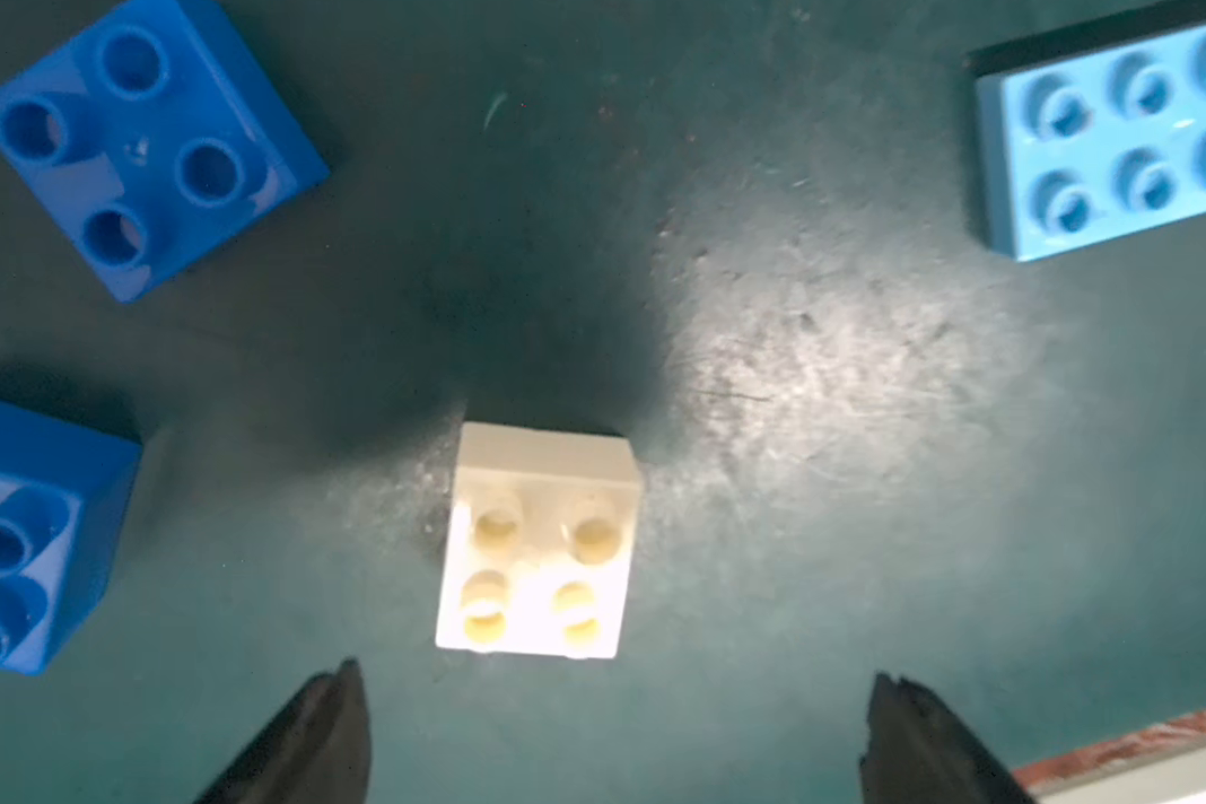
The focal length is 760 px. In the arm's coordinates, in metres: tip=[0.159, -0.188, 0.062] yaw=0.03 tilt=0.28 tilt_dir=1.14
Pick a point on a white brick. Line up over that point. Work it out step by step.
White brick: at (538, 545)
Spot straight below the gripper: (592, 575)
Gap right in the image ≈ -0.009 m
Gap up in the image ≈ 0.005 m
Image right, in the arm's axes = (cos(yaw), sin(yaw)) = (cos(0.03), sin(0.03)) = (1.000, 0.030)
Image up, in the arm's axes = (-sin(yaw), cos(yaw)) = (-0.030, 1.000)
Move = gap right × image right + gap up × image up = -0.009 × (1.000, 0.030) + 0.005 × (-0.030, 1.000) = (-0.009, 0.005) m
Target = tip + move = (0.159, -0.188) + (-0.009, 0.005) = (0.150, -0.183) m
Distance to move = √((-0.009)² + 0.005²) = 0.010 m
Lined up already (within 0.02 m)? 0.010 < 0.02, so yes
